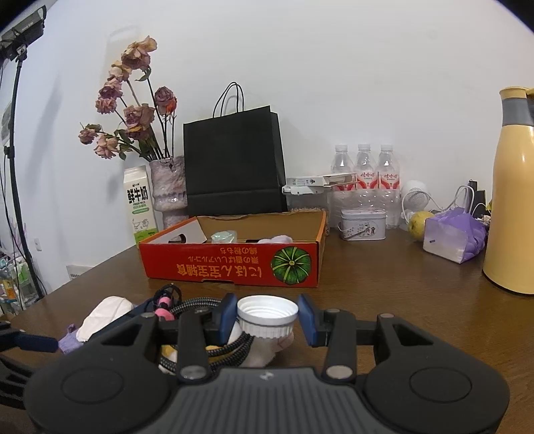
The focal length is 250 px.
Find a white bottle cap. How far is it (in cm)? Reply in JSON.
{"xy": [262, 315], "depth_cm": 11.8}
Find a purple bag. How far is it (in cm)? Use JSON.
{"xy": [455, 237], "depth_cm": 35.7}
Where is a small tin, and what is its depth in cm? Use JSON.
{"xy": [362, 223], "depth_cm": 52.9}
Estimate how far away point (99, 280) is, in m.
0.442
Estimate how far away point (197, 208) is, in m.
0.639
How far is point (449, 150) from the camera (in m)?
0.534
